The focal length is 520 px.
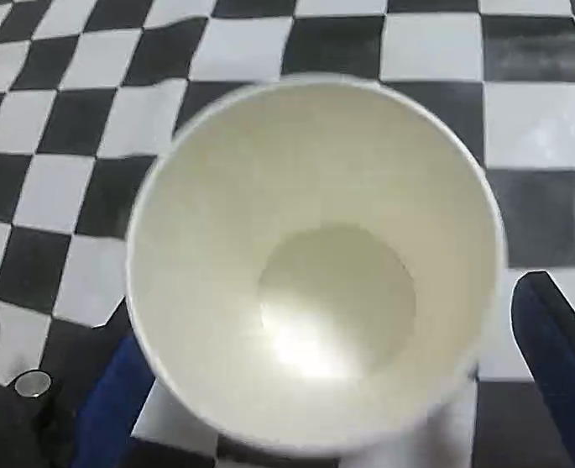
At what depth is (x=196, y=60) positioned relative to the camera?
9.36 inches

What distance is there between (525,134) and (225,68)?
137 millimetres

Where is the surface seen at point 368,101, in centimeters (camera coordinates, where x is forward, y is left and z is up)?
(10.6, -1.7, 2.8)

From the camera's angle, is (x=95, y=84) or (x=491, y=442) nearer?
(x=491, y=442)

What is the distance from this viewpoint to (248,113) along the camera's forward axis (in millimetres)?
112

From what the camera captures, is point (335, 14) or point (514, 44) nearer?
point (514, 44)

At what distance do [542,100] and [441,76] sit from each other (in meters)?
0.044

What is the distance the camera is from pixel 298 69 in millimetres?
220

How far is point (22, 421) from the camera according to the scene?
0.076 m

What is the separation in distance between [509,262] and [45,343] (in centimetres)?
19.3

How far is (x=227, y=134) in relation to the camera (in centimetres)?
11.4

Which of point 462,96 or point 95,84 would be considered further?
point 95,84

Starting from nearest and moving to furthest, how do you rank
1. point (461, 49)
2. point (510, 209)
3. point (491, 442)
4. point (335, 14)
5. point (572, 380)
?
point (572, 380), point (491, 442), point (510, 209), point (461, 49), point (335, 14)

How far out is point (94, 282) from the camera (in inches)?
8.41

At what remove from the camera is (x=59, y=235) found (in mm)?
227

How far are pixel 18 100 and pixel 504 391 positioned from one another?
28.4 cm

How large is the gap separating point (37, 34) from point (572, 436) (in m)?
0.336

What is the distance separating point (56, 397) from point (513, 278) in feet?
0.480

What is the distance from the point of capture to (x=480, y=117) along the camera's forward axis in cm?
19.0

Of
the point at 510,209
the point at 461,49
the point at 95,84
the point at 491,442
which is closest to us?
the point at 491,442

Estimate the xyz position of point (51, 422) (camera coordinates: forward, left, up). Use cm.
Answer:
(8.0, 4.1, -3.4)

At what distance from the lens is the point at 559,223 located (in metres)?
0.169

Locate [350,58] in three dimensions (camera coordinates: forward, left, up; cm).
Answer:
(21.5, -2.7, 7.6)
